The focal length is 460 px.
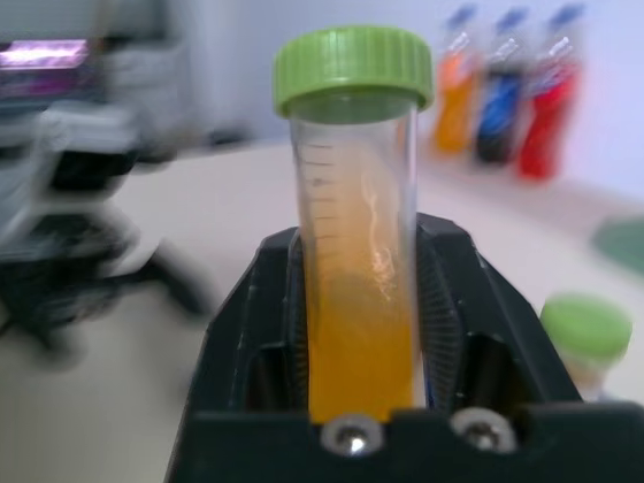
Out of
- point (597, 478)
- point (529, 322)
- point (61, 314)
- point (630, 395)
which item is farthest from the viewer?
point (630, 395)

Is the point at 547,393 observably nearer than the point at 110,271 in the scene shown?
Yes

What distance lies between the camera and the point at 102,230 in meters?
0.257

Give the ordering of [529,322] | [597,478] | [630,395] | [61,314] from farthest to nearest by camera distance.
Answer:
[630,395] → [61,314] → [529,322] → [597,478]

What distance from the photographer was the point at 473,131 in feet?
2.725

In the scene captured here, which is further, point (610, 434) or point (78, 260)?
point (78, 260)

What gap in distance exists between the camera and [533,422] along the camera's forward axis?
0.057 metres

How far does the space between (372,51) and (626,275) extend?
482 mm

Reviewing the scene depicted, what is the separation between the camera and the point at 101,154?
226 mm

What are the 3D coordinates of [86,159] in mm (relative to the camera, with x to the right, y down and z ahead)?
(-116, -41, 222)

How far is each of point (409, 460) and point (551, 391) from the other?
28 millimetres

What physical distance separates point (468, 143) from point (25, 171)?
2.489 feet

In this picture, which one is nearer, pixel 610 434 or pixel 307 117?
pixel 610 434

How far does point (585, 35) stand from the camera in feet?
2.067

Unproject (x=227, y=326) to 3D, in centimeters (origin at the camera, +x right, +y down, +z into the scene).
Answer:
(-1.4, 1.3, 7.0)

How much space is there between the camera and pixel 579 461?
0.170ft

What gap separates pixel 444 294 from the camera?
0.074 metres

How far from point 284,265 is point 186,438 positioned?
3.2 cm

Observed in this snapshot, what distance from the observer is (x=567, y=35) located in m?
0.632

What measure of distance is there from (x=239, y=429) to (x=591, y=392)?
20.3 cm

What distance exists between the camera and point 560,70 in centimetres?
63.4

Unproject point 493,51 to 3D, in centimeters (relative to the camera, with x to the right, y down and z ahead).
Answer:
(27.5, -30.5, 71.7)

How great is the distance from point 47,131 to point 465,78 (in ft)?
2.337
